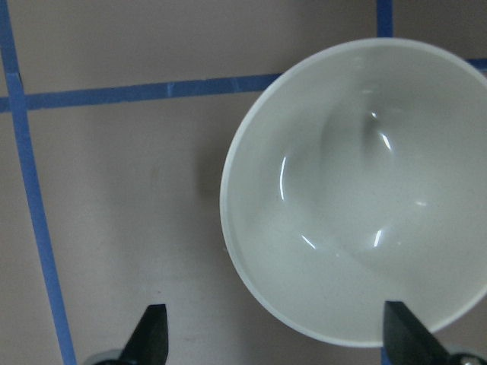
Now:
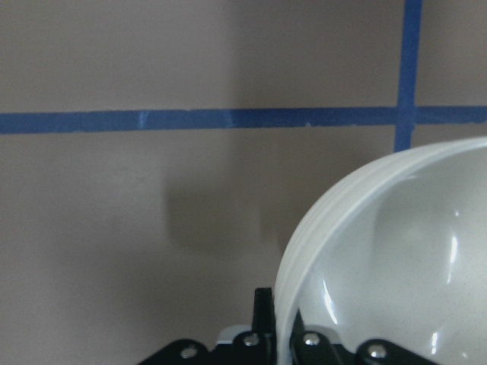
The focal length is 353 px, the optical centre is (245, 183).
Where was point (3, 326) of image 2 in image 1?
[76, 257]
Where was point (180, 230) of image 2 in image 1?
[205, 180]
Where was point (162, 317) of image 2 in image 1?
[195, 251]
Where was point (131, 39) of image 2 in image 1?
[160, 28]
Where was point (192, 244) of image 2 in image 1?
[216, 191]
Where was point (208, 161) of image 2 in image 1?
[225, 122]
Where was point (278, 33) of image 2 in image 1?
[276, 12]
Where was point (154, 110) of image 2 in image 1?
[180, 83]
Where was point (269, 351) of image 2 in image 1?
on the gripper
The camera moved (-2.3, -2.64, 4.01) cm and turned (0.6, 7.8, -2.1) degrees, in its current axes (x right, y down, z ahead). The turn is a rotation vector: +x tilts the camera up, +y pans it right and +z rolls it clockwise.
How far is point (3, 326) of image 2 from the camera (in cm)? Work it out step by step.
Match in image 1: (76, 257)
Lens distortion: small
Without the rotation = (76, 257) rotated by (-0.6, -7.8, 2.1) degrees = (9, 259)
Shift in y = 259 - 326 = -67 px
Pixels from centre = 259 - 183 = 76 px
Depth = (focal length * move down - pixels from centre * move ahead) / shift = (353 * (-2.64) - 76 * 4.01) / (-67) = (-931.92 - 304.76) / (-67) = -1236.68 / (-67) = 18.5 cm
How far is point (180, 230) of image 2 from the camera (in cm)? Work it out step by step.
Match in image 1: (205, 180)
Lens distortion: small
Without the rotation = (205, 180) rotated by (-0.6, -7.8, 2.1) degrees = (155, 181)
Shift in y = 181 - 230 = -49 px
Pixels from centre = 181 - 183 = -2 px
Depth = (focal length * move down - pixels from centre * move ahead) / shift = (353 * (-2.64) - (-2) * 4.01) / (-49) = (-931.92 - (-8.02)) / (-49) = -923.9 / (-49) = 18.9 cm
